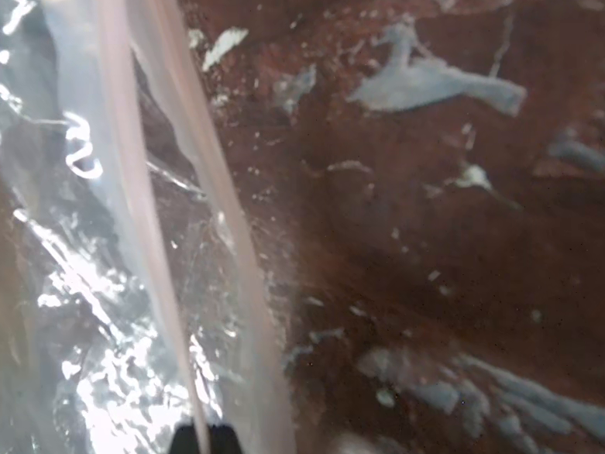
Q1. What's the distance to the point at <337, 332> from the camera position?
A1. 10.8 cm

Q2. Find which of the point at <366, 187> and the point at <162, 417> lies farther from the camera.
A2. The point at <162, 417>

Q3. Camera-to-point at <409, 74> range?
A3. 9.1 cm

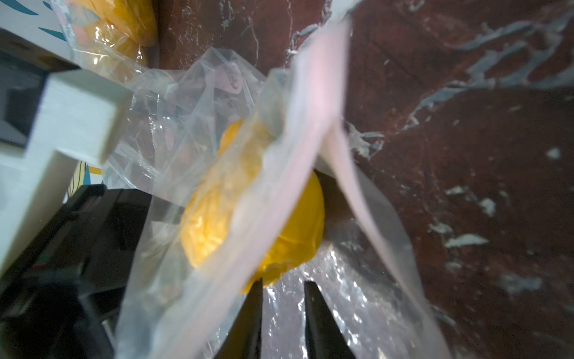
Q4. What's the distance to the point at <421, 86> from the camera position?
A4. 8.1 cm

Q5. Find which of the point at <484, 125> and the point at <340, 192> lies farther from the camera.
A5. The point at <340, 192>

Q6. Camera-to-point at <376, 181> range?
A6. 9.6 cm

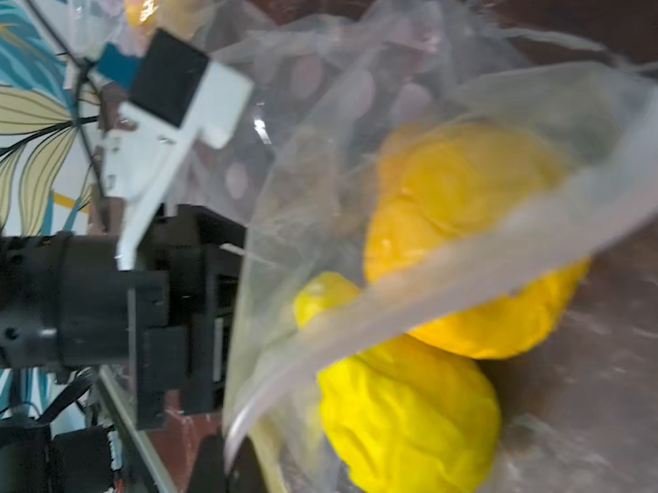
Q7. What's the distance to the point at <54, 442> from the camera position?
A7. 42.0 cm

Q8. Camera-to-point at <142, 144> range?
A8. 17.2 cm

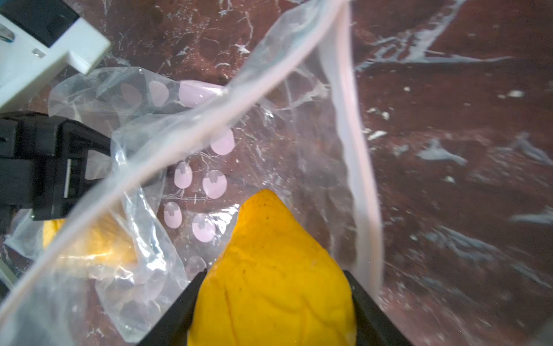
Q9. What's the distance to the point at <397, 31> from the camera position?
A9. 14.5 cm

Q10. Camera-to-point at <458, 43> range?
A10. 13.1 cm

